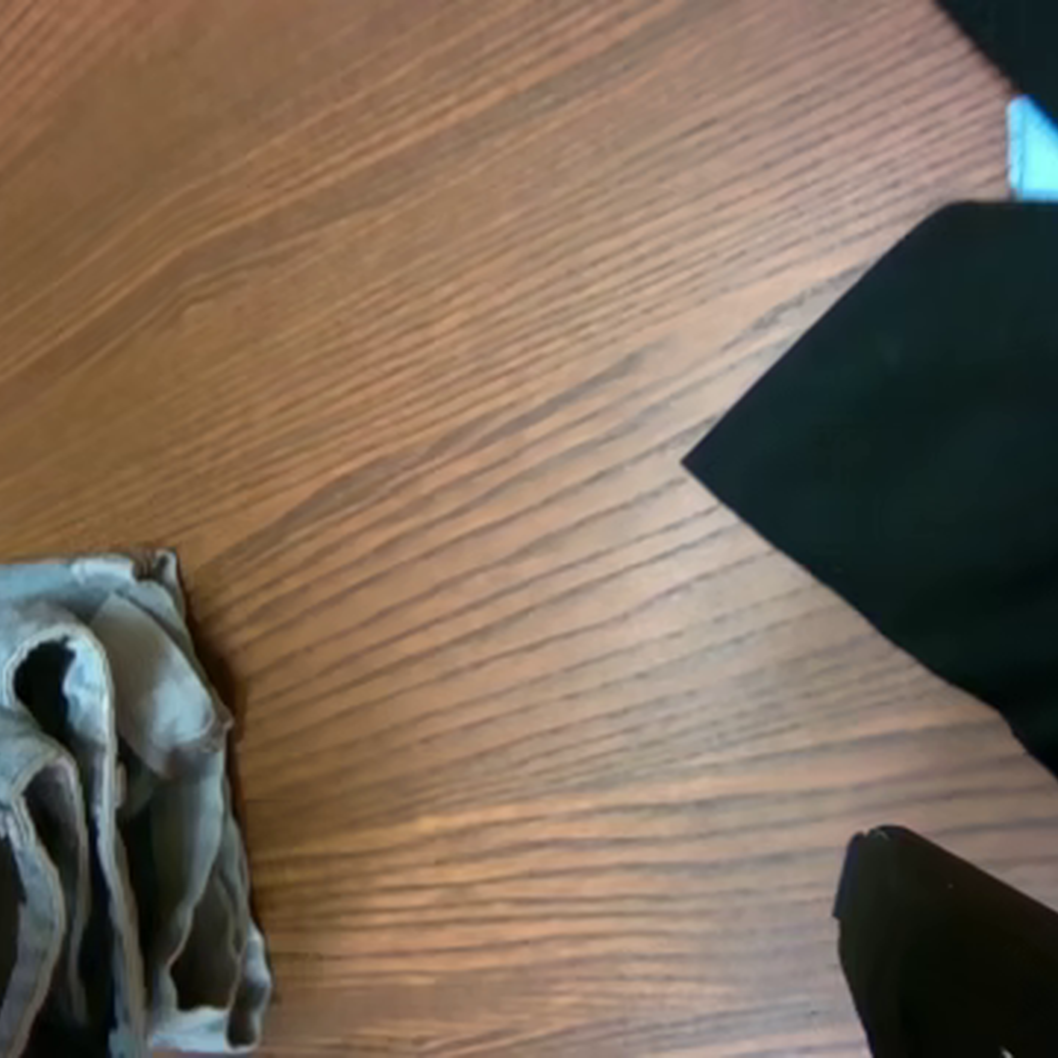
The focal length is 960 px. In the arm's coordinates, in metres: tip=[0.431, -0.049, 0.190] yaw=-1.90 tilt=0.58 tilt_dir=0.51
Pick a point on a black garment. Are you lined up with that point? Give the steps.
Black garment: at (1053, 445)
Where the gripper would land: (731, 614)
Offset right in the image: about 0.075 m
Offset up in the image: about 0.048 m
Image right, in the arm's axes = (cos(yaw), sin(yaw)) = (cos(-1.90), sin(-1.90)) = (-0.323, -0.946)
Image up, in the arm's axes = (-sin(yaw), cos(yaw)) = (0.946, -0.323)
Move = offset right * image right + offset up * image up = 0.075 * (-0.323, -0.946) + 0.048 * (0.946, -0.323) = (0.021, -0.086) m
New position = tip + move = (0.431, -0.049) + (0.021, -0.086) = (0.452, -0.135) m
Length of the move = sqrt(0.021^2 + (-0.086)^2) = 0.089 m
Lined up (within 0.02 m)? 0.089 >= 0.02, so no
